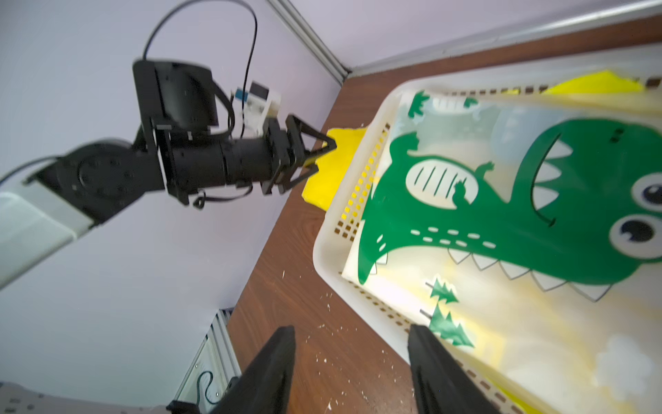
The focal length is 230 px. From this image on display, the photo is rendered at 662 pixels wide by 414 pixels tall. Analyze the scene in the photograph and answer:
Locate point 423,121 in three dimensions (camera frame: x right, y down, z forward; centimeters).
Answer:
(9.0, -8.3, 24.0)

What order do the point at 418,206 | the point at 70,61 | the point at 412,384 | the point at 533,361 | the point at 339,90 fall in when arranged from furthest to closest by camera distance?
the point at 339,90
the point at 70,61
the point at 412,384
the point at 418,206
the point at 533,361

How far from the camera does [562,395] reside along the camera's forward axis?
13.4 centimetres

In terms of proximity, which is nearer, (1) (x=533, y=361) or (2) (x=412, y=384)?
(1) (x=533, y=361)

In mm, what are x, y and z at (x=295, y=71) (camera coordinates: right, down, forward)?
(-111, -344, 631)

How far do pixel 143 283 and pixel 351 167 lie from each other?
59.1cm

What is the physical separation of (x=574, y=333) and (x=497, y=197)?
0.09 meters

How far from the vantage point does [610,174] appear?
14.4cm

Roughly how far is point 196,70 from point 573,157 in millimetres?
343

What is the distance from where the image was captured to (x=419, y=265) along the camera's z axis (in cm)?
20.4

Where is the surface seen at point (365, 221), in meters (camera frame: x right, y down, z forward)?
(0.032, 0.014, 0.253)

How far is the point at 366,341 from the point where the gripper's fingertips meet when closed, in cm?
26.7

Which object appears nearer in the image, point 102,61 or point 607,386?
point 607,386

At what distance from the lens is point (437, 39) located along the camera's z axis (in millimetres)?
432

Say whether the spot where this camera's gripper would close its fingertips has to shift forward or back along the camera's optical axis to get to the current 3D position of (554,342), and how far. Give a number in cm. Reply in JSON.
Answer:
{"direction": "forward", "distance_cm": 4.3}

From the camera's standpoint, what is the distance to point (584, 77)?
6.75 inches

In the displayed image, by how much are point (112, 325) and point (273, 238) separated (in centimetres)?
42.3

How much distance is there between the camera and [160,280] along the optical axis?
58.2 cm

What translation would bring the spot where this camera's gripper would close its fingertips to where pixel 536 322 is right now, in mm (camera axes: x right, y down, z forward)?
(120, 16, 50)

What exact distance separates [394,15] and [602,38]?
0.968 feet

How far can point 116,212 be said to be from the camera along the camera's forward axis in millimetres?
230

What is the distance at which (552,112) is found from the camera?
0.18m

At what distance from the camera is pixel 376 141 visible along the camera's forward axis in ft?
1.09

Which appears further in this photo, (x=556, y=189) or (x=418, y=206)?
(x=418, y=206)

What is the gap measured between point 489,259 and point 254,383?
174 millimetres

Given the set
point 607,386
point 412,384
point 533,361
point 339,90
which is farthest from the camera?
point 339,90

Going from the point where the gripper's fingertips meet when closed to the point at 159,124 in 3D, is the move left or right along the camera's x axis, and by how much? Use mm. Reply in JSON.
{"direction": "left", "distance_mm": 188}
